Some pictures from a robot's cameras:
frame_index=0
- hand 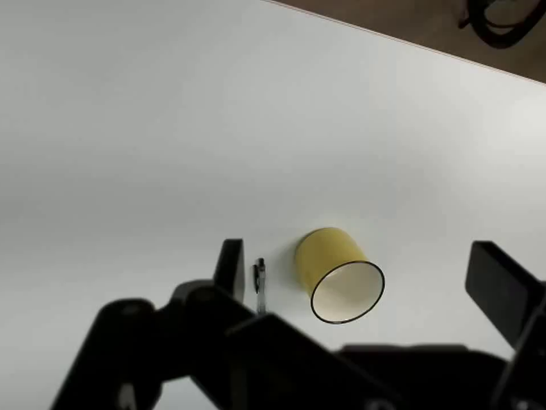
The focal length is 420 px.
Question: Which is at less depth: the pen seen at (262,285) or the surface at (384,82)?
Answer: the surface at (384,82)

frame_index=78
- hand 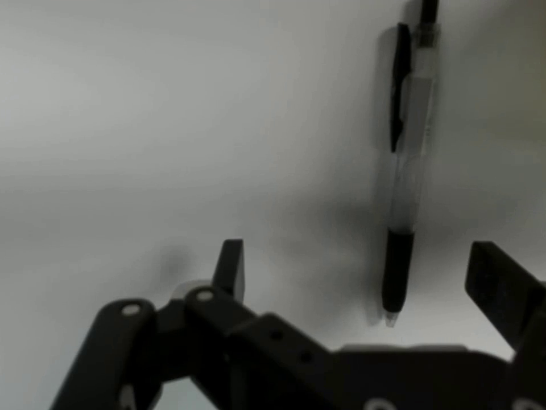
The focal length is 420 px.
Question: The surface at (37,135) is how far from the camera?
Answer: approx. 16.5 centimeters

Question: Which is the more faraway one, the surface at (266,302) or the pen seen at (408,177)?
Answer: the surface at (266,302)

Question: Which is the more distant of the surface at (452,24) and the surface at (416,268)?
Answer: the surface at (416,268)

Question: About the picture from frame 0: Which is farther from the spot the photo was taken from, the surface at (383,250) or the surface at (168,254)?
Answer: the surface at (383,250)

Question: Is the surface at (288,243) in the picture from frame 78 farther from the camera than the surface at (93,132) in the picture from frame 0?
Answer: no

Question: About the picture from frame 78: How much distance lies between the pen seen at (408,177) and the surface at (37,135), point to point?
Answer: approx. 14.7 centimeters

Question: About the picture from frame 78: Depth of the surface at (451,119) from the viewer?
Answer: approx. 16.0 centimeters

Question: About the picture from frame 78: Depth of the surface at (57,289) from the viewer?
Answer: approx. 19.4 centimeters

